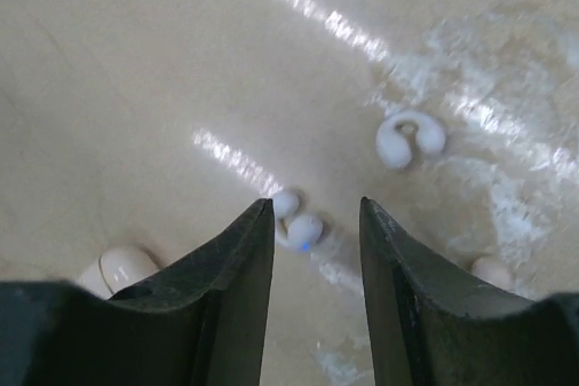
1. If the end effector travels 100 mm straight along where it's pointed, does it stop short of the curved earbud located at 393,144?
No.
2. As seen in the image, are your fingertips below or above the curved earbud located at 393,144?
Below.
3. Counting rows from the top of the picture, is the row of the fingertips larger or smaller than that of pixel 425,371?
Smaller.
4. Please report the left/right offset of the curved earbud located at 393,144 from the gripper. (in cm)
3.3 cm to the right.
